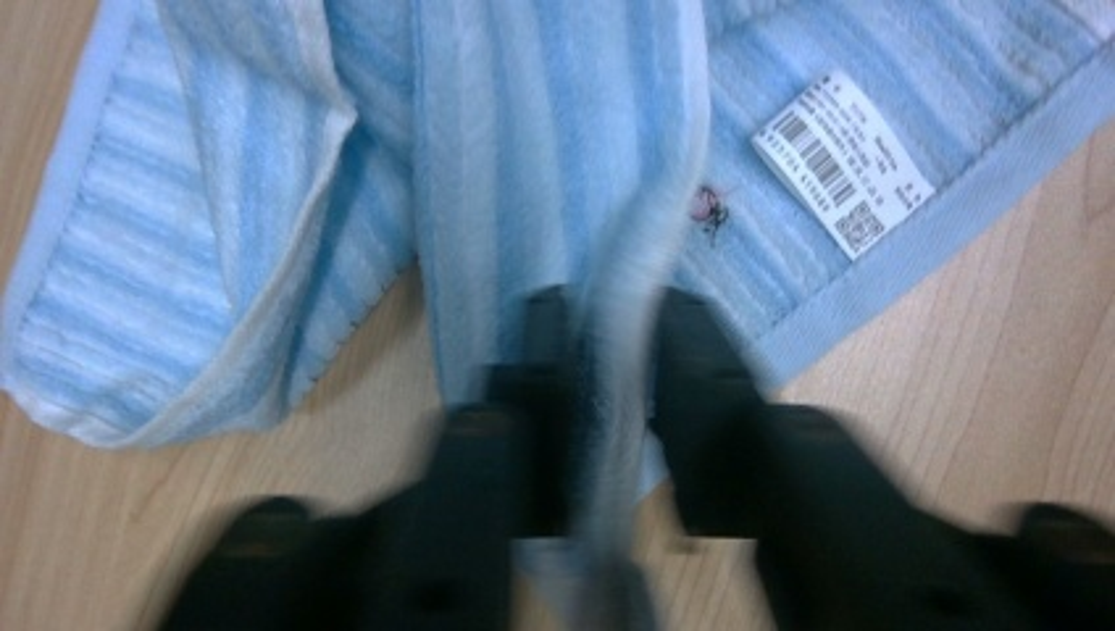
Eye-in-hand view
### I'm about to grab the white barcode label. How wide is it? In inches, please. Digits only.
1.1

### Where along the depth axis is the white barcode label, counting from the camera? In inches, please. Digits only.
5.8

